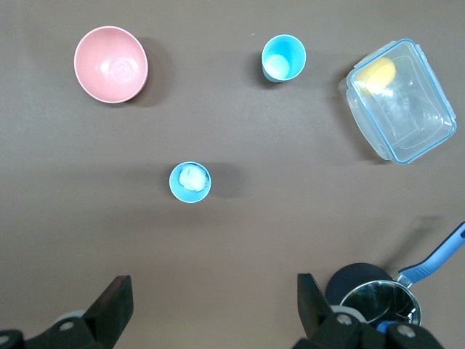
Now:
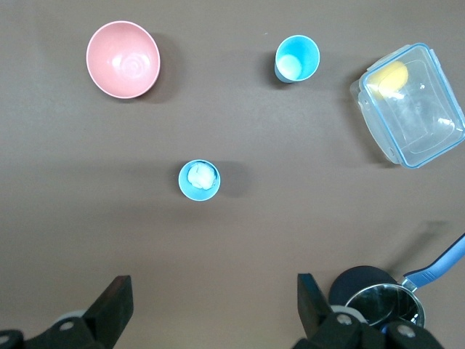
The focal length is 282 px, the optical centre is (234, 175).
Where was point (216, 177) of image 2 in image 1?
[207, 179]
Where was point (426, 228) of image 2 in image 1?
[420, 223]
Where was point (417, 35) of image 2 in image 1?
[403, 31]
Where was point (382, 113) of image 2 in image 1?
[370, 109]
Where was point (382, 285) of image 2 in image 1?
[377, 282]
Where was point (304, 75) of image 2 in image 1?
[291, 74]
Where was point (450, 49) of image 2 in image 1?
[437, 44]
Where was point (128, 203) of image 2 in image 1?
[121, 207]
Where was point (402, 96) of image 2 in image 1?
[390, 92]
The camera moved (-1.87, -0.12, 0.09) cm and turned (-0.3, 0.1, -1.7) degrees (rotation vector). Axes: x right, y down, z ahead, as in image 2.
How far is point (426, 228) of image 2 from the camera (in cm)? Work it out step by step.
Same point in image 1: (420, 223)
Lens distortion: small
With the camera's turn undone = (420, 223) rotated by (0.3, -0.1, 1.7) degrees = (418, 227)
Parallax in x = 418 - 426 = -8 px, too small to triangulate
Depth by eye ~ 61.9 cm
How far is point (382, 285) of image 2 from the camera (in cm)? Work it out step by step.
Same point in image 1: (377, 282)
Lens distortion: small
With the camera's turn undone = (377, 282) rotated by (0.3, -0.1, 1.7) degrees = (373, 284)
Parallax in x = 373 - 382 = -9 px, too small to triangulate
Depth by eye ~ 55.0 cm
